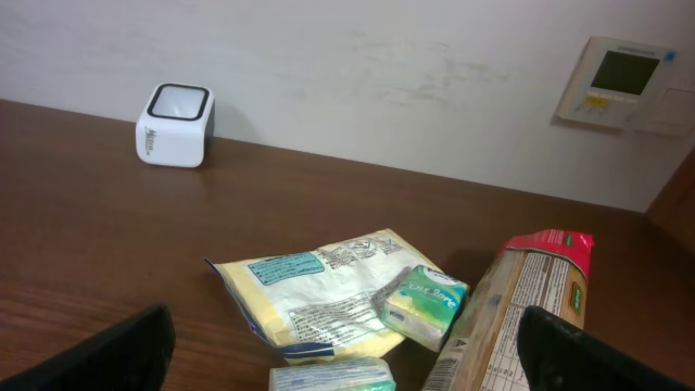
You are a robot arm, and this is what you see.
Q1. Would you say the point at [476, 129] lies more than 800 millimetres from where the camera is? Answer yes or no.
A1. no

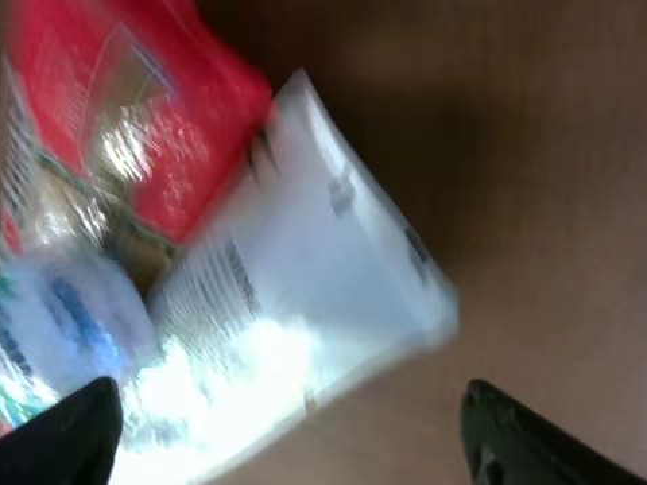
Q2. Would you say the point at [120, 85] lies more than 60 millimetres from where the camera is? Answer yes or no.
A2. yes

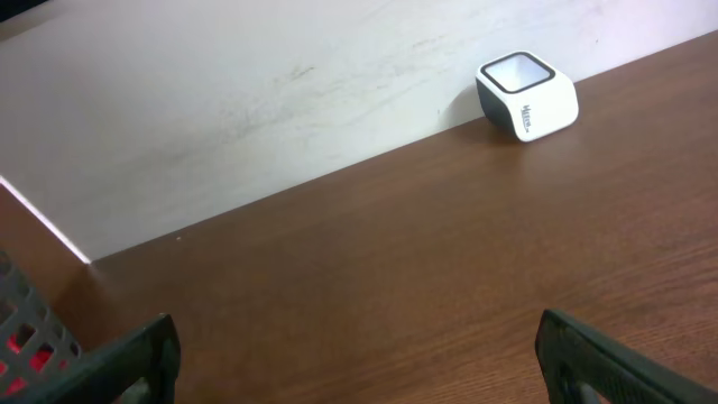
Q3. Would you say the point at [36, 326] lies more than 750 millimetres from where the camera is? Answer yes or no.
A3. no

